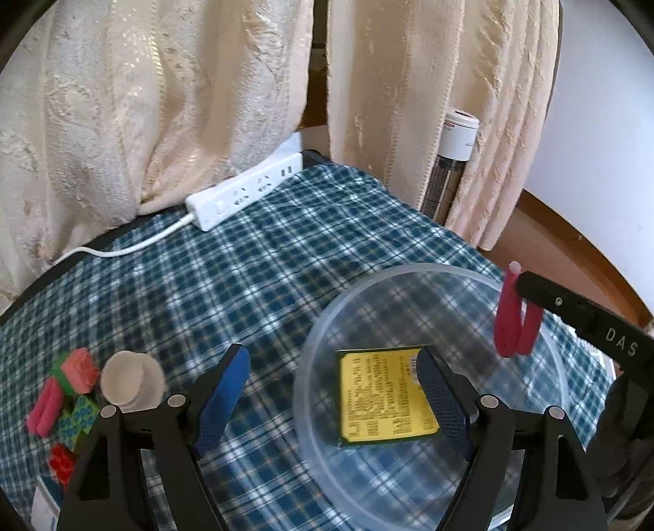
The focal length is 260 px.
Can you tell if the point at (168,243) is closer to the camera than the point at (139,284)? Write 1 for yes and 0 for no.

0

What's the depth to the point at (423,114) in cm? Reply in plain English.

Roughly 36.9 centimeters from the viewpoint.

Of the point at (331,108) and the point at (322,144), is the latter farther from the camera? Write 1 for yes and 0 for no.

1

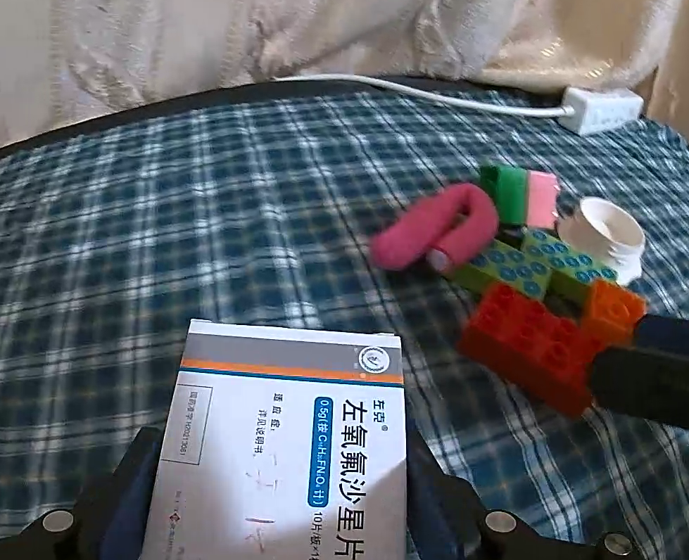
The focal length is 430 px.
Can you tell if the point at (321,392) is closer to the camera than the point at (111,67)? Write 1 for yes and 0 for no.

1

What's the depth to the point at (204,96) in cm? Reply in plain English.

Roughly 37.2 centimeters from the viewpoint.

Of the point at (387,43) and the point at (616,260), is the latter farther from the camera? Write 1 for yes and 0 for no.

0

